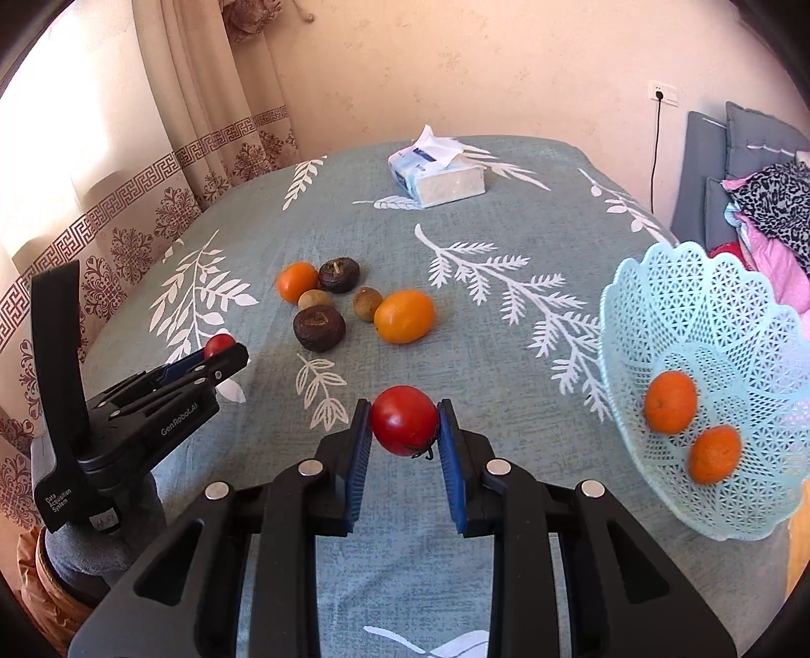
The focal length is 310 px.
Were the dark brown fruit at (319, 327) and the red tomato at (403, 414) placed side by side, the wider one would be the dark brown fruit.
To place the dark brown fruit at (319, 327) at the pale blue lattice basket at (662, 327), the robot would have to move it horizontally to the right in the image.
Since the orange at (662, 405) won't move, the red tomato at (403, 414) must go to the right in the image to meet it.
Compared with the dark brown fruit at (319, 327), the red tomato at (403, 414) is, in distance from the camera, closer.
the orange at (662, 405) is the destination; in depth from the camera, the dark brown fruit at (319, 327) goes closer
